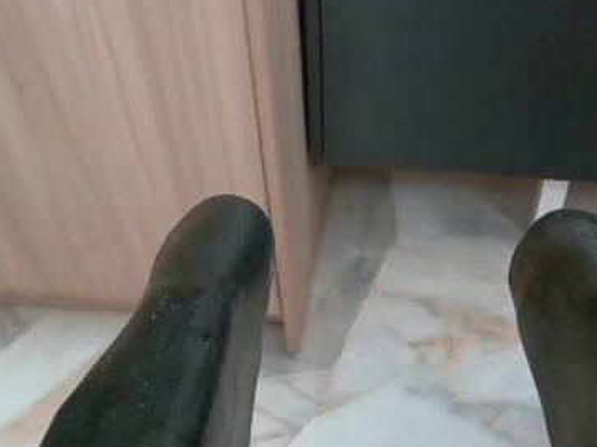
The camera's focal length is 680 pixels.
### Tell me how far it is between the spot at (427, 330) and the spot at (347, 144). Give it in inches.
Around 12.1 inches.

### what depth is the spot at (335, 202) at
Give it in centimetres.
Around 120.4 centimetres.

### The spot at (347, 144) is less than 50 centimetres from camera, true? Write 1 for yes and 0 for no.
0

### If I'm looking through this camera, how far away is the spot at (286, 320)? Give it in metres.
Around 0.915 metres.

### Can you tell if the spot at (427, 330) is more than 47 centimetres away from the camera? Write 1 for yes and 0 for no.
1

